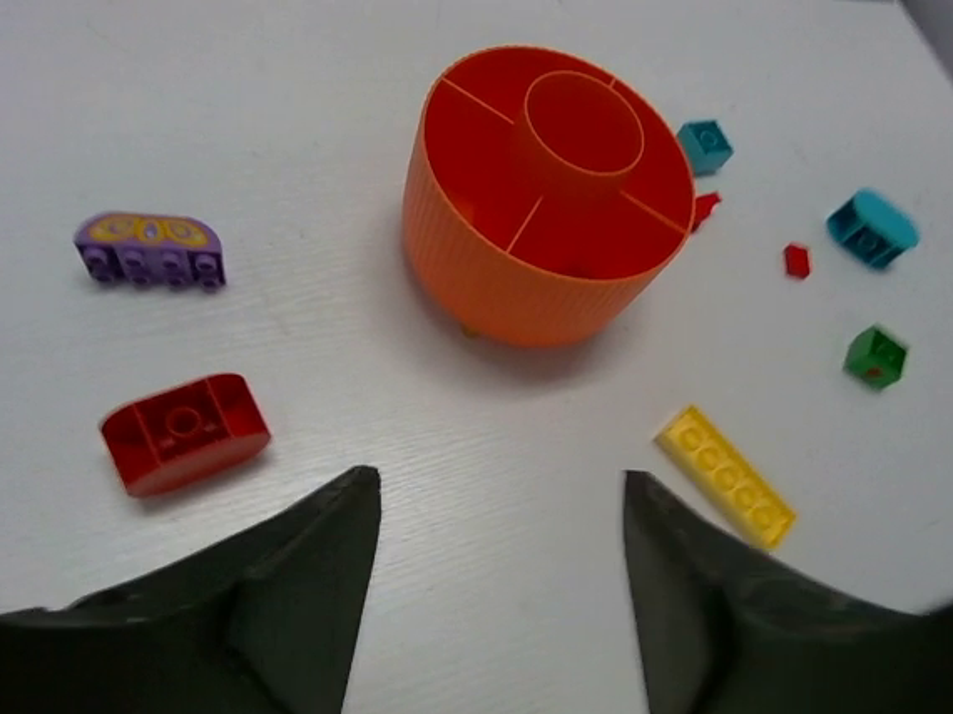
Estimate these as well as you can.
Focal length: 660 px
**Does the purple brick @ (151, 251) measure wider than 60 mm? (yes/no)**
no

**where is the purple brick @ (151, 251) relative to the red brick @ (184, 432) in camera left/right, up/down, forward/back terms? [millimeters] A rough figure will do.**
33 mm to the left; 86 mm up; 33 mm forward

